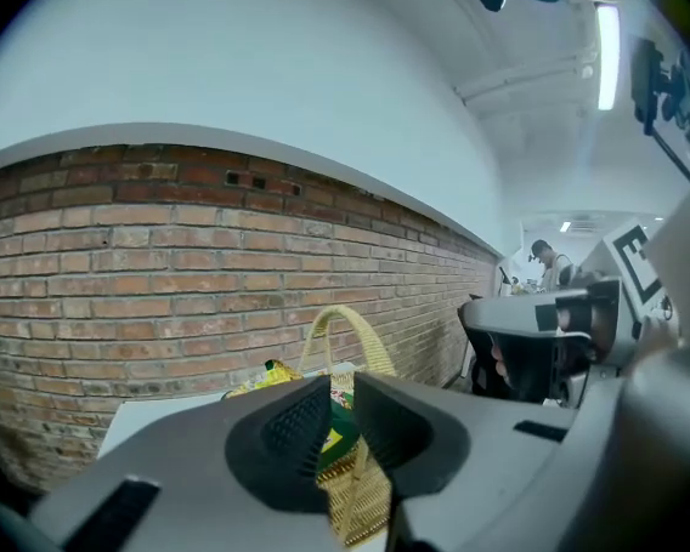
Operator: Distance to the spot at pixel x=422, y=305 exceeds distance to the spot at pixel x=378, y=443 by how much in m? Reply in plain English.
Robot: 0.940m more distance.
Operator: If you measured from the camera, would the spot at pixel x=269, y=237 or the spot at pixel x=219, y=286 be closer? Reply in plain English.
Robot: The spot at pixel x=219, y=286 is in front.
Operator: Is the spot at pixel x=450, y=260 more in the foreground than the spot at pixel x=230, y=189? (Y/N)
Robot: N
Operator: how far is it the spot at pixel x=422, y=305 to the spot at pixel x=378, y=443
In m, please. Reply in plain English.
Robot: roughly 1.037m
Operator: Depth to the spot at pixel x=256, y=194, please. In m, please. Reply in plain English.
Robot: The depth is 0.474m.
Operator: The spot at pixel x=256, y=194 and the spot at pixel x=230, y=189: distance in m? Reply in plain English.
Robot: 0.076m or so.
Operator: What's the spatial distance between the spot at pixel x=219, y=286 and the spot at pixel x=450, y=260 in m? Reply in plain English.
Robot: That's roughly 1.362m.
